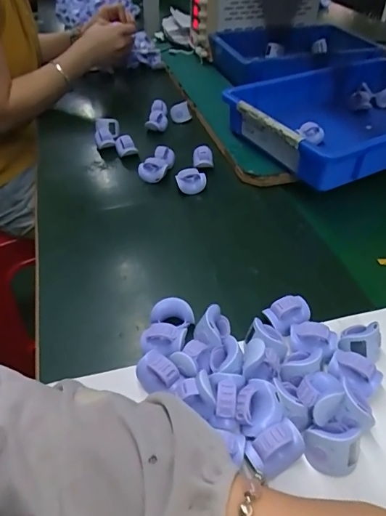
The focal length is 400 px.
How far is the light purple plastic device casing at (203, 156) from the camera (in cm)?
59.2
